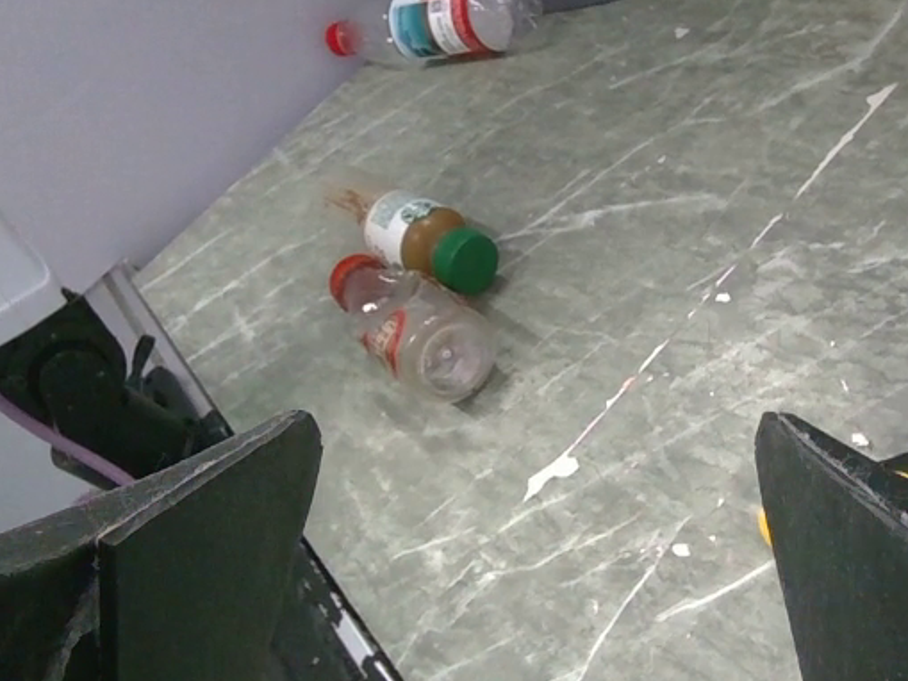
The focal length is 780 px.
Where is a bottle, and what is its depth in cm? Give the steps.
Position in the image: (423, 334)
Edge pixels: (384, 363), (436, 285)
Size in the image = sqrt((436 - 384)**2 + (363 - 285)**2) = 94 px
Physical size ~ 5.3 cm
Distance = focal length * physical size / size in the image = 780 * 5.3 / 94 = 44.0 cm
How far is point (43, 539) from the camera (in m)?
0.084
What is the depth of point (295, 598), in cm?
42.5
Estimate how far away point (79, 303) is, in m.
0.435
